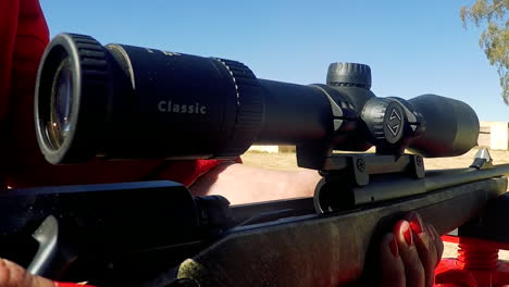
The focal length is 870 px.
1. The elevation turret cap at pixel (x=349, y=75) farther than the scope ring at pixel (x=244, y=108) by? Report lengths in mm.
131
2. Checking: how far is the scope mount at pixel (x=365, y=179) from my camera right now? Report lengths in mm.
552
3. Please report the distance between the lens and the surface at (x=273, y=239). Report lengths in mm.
460
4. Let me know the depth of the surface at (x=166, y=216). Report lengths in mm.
421
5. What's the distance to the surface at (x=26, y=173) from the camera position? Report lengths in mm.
714
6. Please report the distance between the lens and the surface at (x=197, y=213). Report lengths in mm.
437
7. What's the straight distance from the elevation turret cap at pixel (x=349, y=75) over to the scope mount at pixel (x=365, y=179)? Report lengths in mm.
70
